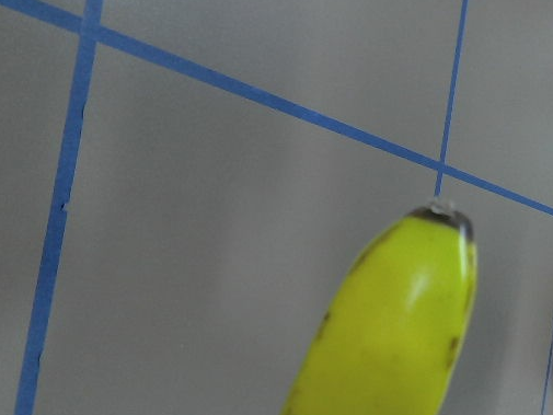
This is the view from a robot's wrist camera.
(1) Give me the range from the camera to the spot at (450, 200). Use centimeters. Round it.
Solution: 57 cm
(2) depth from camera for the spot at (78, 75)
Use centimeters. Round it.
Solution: 29 cm
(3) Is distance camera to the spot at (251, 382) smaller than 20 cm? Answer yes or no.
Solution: no
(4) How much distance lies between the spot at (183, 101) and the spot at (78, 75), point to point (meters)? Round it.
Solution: 0.07 m
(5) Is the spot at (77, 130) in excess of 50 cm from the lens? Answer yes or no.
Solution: no
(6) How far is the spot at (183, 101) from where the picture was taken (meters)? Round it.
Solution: 0.33 m
